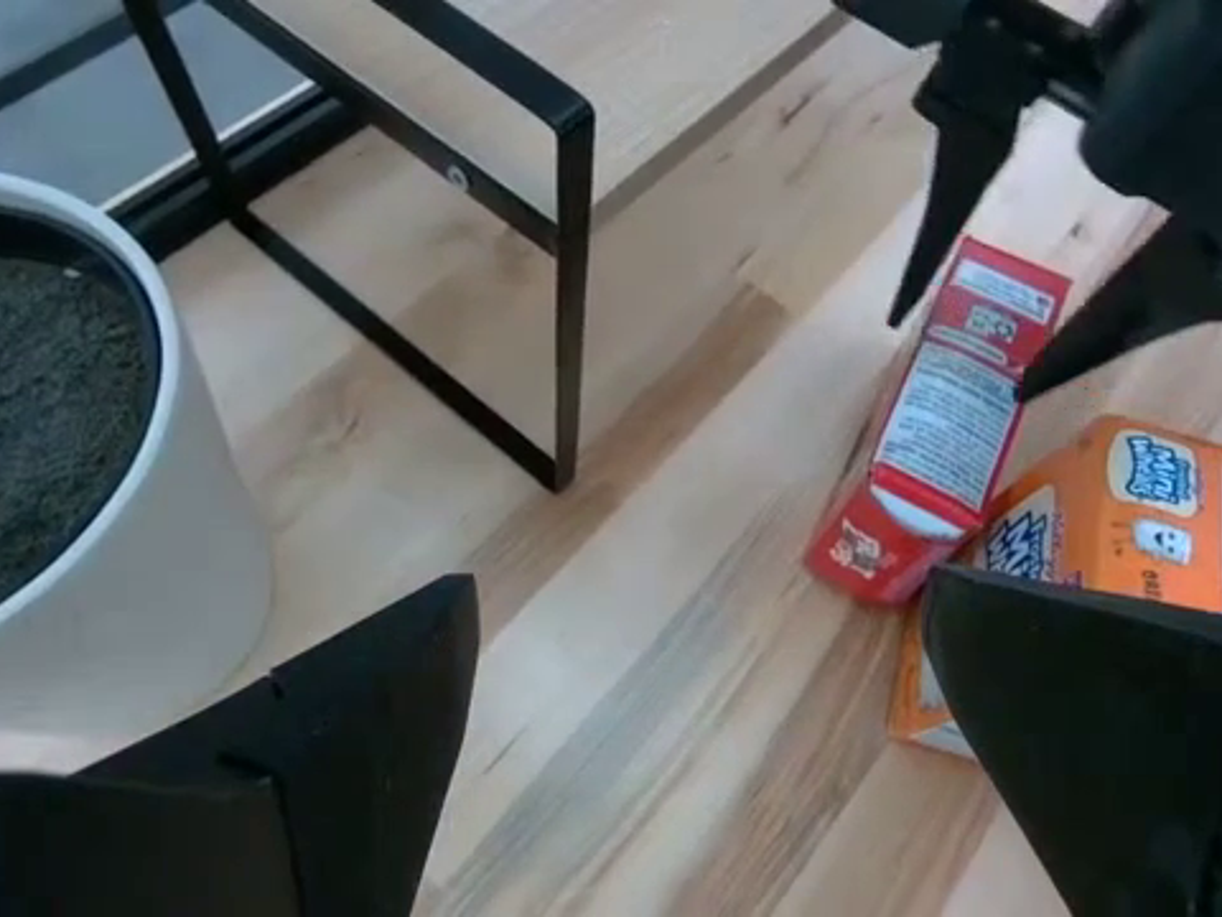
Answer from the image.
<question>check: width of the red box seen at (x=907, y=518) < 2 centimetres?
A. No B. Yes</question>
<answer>A.</answer>
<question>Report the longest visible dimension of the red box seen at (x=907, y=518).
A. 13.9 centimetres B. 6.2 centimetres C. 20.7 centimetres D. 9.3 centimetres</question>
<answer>A.</answer>
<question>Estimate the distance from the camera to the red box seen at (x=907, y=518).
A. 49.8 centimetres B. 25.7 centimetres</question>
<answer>B.</answer>
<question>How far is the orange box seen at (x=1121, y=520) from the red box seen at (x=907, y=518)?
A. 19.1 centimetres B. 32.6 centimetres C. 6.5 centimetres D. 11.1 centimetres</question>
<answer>C.</answer>
